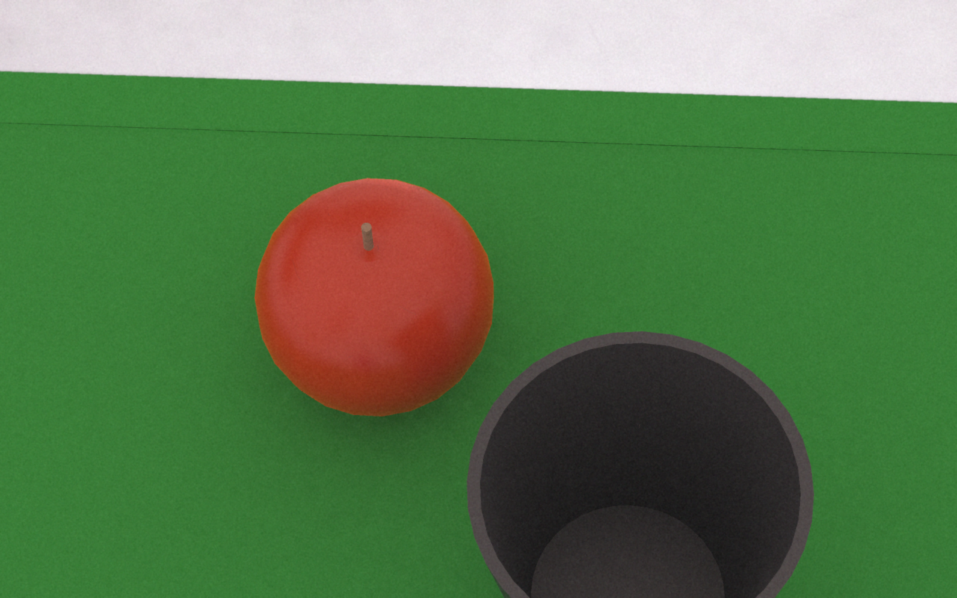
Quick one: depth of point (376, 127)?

69.0 cm

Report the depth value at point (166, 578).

63.2 cm

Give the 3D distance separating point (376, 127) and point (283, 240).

8.0 cm

